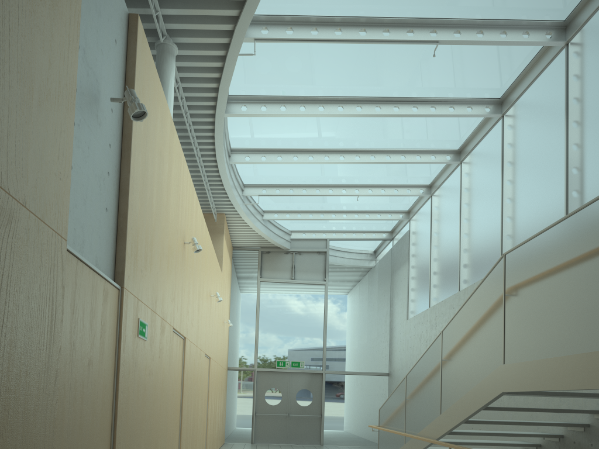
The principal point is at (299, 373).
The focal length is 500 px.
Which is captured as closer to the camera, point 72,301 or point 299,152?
point 72,301

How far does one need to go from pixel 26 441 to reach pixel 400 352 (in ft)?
39.1

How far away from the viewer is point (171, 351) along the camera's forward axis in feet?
18.0

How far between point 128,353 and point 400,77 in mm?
6124

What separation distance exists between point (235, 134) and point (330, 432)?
27.6 ft

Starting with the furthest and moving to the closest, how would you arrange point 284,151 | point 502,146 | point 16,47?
point 284,151 > point 502,146 > point 16,47

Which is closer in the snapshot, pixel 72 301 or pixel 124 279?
pixel 72 301

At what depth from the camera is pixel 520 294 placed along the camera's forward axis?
4179 mm

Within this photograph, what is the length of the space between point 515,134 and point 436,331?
13.7 ft

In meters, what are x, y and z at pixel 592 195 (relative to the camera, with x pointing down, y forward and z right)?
(-2.05, 5.73, 3.38)

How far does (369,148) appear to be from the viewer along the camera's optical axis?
31.1ft

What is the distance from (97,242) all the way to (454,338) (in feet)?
12.8

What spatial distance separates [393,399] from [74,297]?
6099mm

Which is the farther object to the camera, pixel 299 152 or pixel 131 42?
pixel 299 152

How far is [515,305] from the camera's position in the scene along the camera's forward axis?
426cm

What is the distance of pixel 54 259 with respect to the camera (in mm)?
2394

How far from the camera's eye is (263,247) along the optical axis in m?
14.5

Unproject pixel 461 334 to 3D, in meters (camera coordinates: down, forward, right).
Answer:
(-0.42, 5.39, 1.76)

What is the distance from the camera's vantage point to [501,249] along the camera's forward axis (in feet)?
26.0

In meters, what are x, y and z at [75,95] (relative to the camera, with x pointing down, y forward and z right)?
(-1.44, 2.57, -1.16)

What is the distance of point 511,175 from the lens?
7677 mm

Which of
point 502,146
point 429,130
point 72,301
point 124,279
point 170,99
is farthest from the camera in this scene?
point 429,130

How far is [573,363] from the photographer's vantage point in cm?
340
